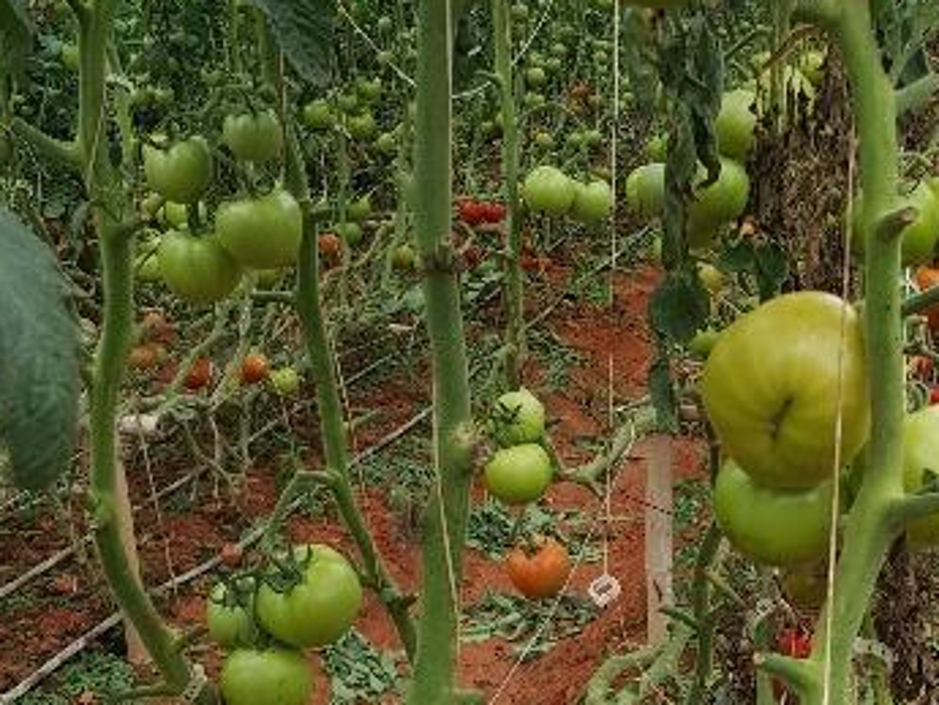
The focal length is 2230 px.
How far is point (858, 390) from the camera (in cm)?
72.6
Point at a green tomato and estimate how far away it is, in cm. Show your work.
Location: (790, 390)
Endpoints: (779, 485), (804, 289)
Span in pixels = √((804 - 779)² + (485 - 289)²) = 198 px
True span ≈ 6.5 cm
Depth = focal length × true span / span in pixels = 2230 × 6.5 / 198 = 73.2 cm
